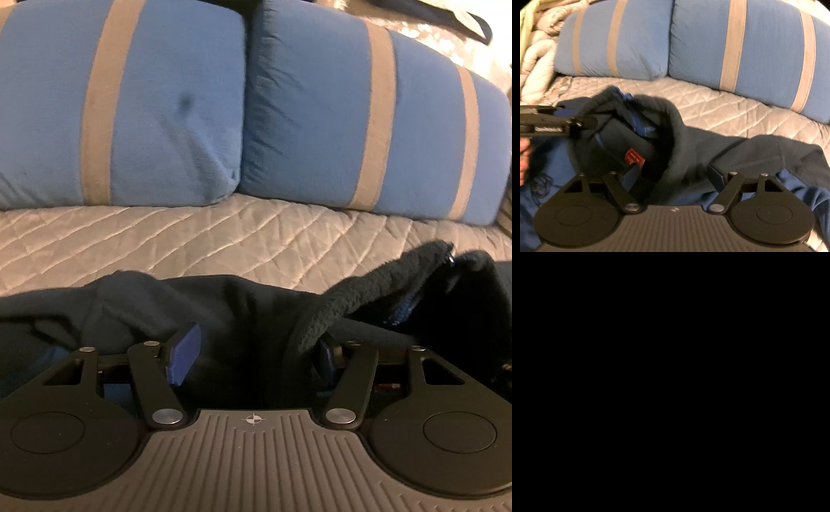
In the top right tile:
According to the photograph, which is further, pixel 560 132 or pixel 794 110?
pixel 794 110

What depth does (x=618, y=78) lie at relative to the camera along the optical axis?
1.542 ft

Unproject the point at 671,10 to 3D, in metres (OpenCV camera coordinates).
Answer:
(-0.009, -0.370, 0.322)

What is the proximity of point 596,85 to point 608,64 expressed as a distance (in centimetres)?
8.9

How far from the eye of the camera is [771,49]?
0.247 meters

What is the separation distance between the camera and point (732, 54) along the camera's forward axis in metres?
0.298

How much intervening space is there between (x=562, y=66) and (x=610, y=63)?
29.5cm

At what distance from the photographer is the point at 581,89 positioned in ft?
1.480

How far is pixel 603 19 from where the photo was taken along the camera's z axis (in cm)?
33.7

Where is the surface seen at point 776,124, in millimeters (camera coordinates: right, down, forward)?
(227, -17, 263)

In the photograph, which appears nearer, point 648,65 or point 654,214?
point 654,214

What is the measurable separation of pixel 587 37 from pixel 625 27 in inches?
6.67

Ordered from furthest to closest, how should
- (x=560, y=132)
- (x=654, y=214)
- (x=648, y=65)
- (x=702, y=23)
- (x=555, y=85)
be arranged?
(x=555, y=85) → (x=648, y=65) → (x=702, y=23) → (x=560, y=132) → (x=654, y=214)

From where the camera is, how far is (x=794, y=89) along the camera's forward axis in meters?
0.264

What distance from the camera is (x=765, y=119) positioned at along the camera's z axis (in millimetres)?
282

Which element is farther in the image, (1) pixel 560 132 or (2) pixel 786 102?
(2) pixel 786 102

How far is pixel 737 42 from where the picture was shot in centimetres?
27.6

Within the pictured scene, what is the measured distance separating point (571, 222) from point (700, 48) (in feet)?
1.292

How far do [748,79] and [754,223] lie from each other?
0.356 metres

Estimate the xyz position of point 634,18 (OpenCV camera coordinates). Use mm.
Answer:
(-125, -352, 331)

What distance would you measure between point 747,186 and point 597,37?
0.563m

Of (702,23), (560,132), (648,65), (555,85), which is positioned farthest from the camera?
(555,85)

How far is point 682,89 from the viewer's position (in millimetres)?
381
